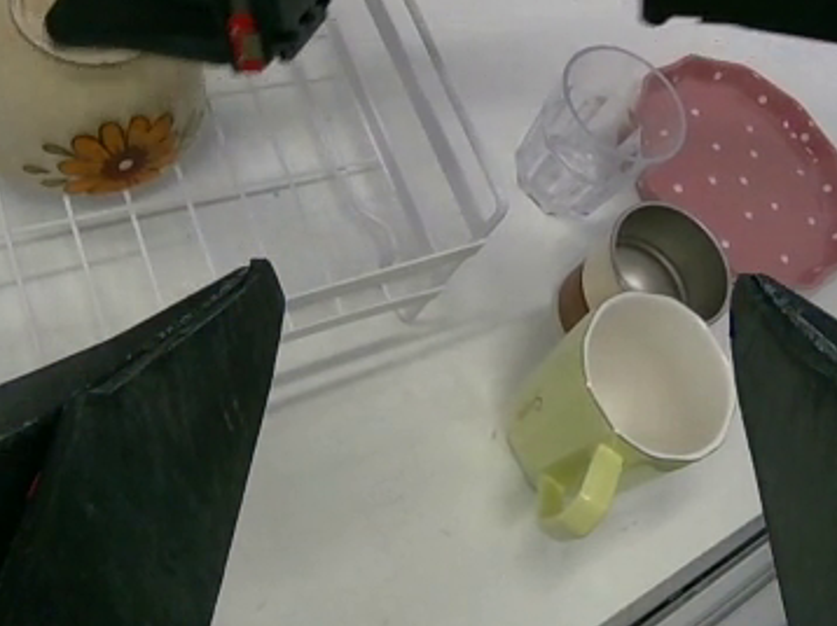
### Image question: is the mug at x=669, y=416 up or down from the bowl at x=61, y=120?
Down.

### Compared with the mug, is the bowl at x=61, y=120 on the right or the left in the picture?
Left.

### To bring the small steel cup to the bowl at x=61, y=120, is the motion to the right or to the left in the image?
Left.

